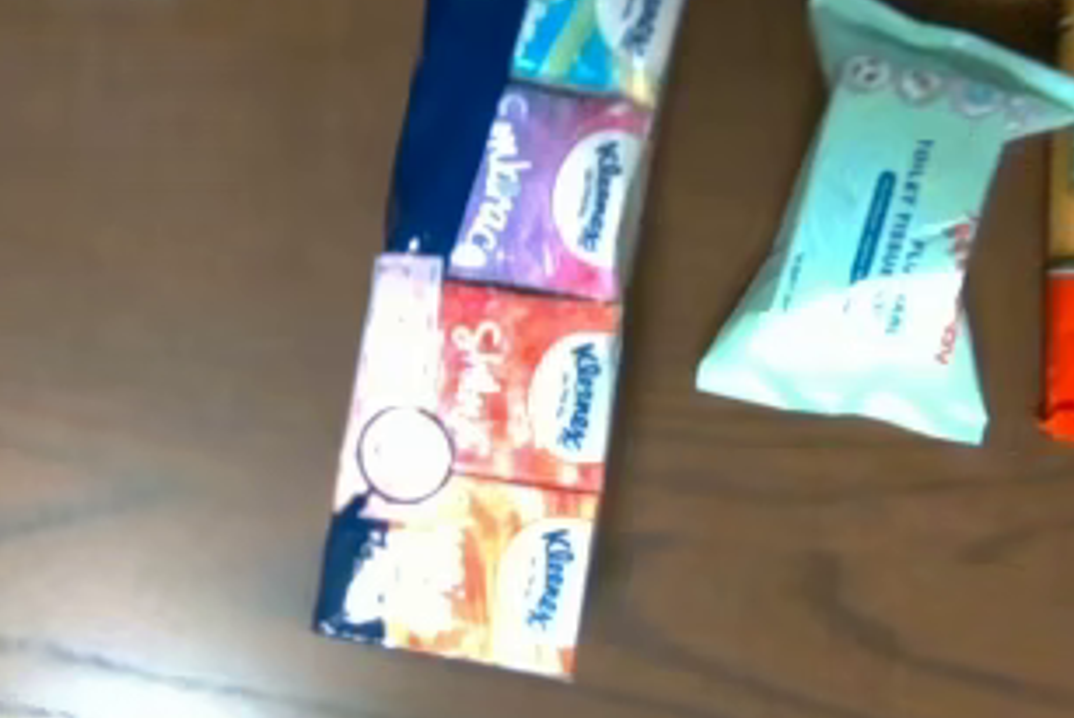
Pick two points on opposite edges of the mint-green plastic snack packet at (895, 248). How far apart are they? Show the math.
Actual size ≈ 11.8 cm
Edge pixels: (844, 416), (961, 34)
Size in the image = √((961 − 844)² + (416 − 34)²) = 400 px
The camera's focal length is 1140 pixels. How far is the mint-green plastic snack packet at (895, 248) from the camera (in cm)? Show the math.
Distance = focal length × actual size ÷ size in the image = 1140 × 11.8 ÷ 400 = 33.6 cm
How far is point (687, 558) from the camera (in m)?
0.37
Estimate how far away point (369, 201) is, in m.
0.37
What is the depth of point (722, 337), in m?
0.36
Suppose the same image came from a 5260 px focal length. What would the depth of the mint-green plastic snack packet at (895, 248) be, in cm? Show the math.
Distance = focal length × actual size ÷ size in the image = 5260 × 11.8 ÷ 400 = 155.2 cm
